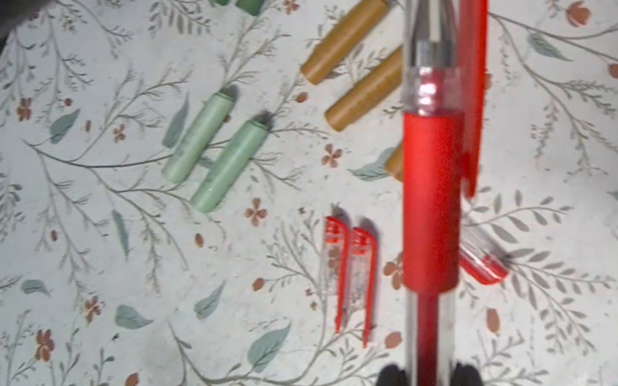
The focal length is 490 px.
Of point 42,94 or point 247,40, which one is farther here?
point 42,94

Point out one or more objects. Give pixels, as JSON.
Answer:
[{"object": "red pen", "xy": [430, 190]}]

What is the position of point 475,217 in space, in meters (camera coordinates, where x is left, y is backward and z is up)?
(-0.076, -0.216, -0.011)

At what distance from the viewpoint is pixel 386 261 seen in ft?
0.790

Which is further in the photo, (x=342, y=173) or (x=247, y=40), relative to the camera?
(x=247, y=40)

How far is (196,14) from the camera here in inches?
13.19

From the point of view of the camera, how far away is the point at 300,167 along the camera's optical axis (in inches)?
10.85

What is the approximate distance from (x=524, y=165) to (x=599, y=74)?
50 mm

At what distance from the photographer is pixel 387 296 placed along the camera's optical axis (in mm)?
239

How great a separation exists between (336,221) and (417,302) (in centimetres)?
17.5

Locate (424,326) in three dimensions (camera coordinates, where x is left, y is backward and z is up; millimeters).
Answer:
(-19, -79, -20)

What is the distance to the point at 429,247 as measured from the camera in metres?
0.075

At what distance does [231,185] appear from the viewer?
30.1cm

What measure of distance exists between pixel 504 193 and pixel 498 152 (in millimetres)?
18

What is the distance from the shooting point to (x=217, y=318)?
0.298m

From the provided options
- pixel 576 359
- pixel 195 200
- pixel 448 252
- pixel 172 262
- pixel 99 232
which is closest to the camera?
pixel 448 252

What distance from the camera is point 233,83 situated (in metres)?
0.311

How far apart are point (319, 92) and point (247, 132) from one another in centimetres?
4.4
